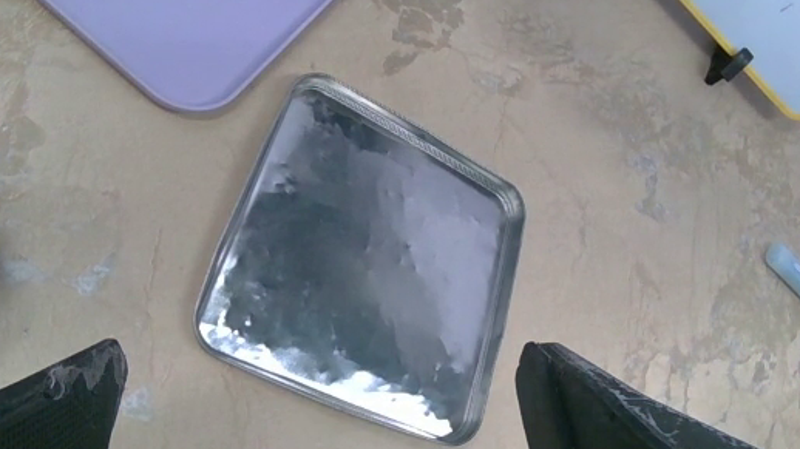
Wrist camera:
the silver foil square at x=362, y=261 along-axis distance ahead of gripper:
18.5 cm
